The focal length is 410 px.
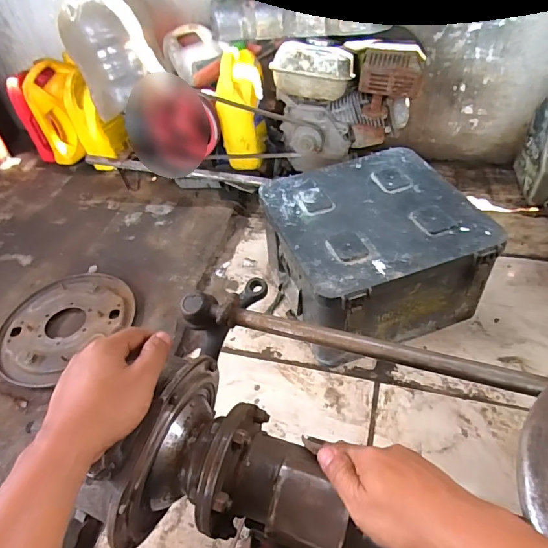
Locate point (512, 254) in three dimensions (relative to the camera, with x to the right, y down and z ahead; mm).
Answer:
(576, -48, 996)

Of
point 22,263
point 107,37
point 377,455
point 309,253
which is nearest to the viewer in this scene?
point 377,455

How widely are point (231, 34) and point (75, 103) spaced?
0.49 metres

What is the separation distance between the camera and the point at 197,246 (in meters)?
1.05

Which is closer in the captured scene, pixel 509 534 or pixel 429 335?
pixel 509 534

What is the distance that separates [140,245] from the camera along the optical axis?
3.527 ft

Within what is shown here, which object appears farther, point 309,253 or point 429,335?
point 429,335

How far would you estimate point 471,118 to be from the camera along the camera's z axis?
44.12 inches

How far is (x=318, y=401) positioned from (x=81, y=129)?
1020 millimetres

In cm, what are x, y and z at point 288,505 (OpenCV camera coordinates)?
(1.2, 19.3, 34.4)

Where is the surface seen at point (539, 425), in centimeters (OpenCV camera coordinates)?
(23.5, 13.4, 36.5)

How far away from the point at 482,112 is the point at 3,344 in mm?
1296

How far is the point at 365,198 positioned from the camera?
0.84 meters

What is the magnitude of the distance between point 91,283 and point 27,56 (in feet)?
2.58

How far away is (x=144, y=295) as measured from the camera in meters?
0.97

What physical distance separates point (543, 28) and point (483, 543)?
3.606 feet

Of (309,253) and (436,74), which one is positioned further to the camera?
(436,74)

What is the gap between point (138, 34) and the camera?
0.99 metres

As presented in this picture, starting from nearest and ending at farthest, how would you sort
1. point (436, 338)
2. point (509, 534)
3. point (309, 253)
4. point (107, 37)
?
1. point (509, 534)
2. point (309, 253)
3. point (436, 338)
4. point (107, 37)

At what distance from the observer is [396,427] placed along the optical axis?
735 millimetres

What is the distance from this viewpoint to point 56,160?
128.3 centimetres

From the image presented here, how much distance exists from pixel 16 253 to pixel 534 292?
1.27 m

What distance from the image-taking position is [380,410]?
2.494 ft
